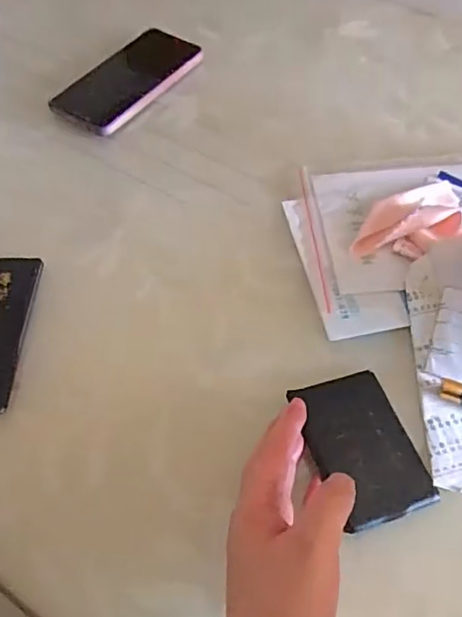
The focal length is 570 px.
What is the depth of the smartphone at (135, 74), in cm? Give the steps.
Edges: (74, 120), (185, 40)
Physical span across the line of sight ≈ 14.0 cm
Span in the image = √((185 − 74)² + (120 − 40)²) = 137 px
Depth = focal length × physical span ÷ span in the image = 570 × 14.0 ÷ 137 = 58.2 cm
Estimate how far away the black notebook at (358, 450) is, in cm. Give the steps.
Edges: (326, 381), (394, 520)
Physical span across the line of sight ≈ 10.0 cm
Span in the image = √((394 − 326)² + (520 − 381)²) = 155 px
Depth = focal length × physical span ÷ span in the image = 570 × 10.0 ÷ 155 = 36.8 cm
